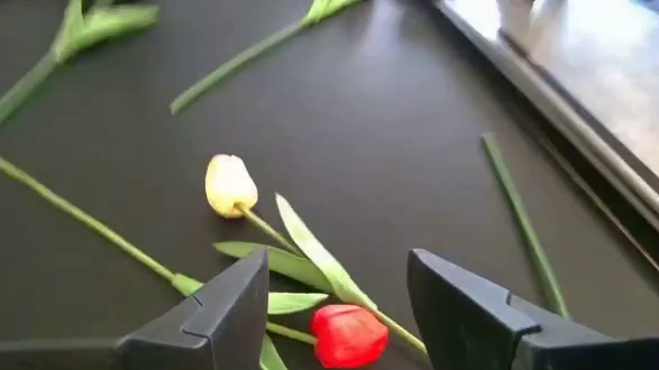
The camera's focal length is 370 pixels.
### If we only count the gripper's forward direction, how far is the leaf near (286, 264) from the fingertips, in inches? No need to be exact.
The leaf near (286, 264): 5 in.

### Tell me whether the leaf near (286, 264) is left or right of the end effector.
Hmm, left.

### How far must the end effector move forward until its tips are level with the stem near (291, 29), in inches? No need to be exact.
Around 14 in forward.

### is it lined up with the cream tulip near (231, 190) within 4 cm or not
nope

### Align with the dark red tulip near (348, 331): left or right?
It's right for the dark red tulip near (348, 331).

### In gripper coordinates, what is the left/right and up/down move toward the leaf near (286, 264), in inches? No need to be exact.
The gripper should go 1 in to the left and 3 in down.

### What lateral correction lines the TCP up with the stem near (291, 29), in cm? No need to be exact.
3 cm to the left, more or less.

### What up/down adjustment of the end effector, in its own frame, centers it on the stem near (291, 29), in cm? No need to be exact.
You'd move 9 cm up.

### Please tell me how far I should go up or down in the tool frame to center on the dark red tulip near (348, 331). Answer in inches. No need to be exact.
You'd move 3 in down.

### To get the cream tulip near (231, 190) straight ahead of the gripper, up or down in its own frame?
It's down.

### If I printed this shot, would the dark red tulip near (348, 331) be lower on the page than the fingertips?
Yep.

